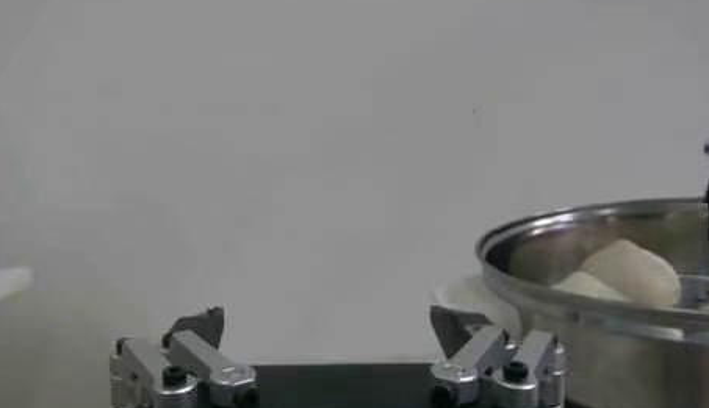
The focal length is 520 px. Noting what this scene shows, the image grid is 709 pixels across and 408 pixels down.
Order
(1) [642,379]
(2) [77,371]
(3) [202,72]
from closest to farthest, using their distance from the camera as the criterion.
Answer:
(1) [642,379], (3) [202,72], (2) [77,371]

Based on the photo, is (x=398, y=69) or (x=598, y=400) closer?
(x=598, y=400)

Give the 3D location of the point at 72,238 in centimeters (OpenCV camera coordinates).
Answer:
(-39.5, 4.8, 68.2)

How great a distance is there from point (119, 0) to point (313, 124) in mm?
299

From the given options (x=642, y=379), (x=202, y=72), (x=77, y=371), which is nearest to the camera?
(x=642, y=379)

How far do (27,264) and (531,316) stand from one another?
678 millimetres

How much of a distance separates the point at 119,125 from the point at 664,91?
0.698 metres

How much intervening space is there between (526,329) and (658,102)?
487mm

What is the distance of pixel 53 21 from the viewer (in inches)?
24.96

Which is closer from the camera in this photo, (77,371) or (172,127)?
(172,127)

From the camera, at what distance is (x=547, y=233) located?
49.2cm

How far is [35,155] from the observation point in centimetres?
66.1

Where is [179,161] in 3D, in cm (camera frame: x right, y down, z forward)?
(-23.6, -5.7, 66.9)

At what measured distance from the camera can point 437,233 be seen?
2.280 feet

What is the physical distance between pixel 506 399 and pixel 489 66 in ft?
1.855

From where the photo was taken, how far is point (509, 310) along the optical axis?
1.109ft

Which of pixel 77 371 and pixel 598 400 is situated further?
pixel 77 371

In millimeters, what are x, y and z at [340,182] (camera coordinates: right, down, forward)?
(-20, -29, 680)

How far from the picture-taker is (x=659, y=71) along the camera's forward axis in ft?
2.191

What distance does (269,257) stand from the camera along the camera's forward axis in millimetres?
695

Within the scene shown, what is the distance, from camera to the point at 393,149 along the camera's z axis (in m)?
0.674

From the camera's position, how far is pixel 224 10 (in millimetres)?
639

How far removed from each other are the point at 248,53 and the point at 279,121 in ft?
0.311
